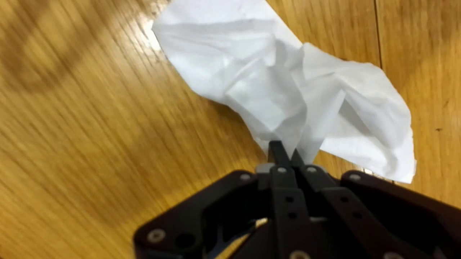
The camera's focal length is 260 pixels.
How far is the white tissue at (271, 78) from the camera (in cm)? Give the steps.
Physical size ~ 18.5 cm
Edge pixels: (161, 13), (415, 164)
Size in pixels = sqrt((415 - 161)**2 + (164 - 13)**2) = 295 px
Distance from the camera = focal length * physical size / size in pixels = 260 * 18.5 / 295 = 16.3 cm
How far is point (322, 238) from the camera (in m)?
0.086
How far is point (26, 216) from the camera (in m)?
0.218
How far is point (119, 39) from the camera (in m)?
0.156
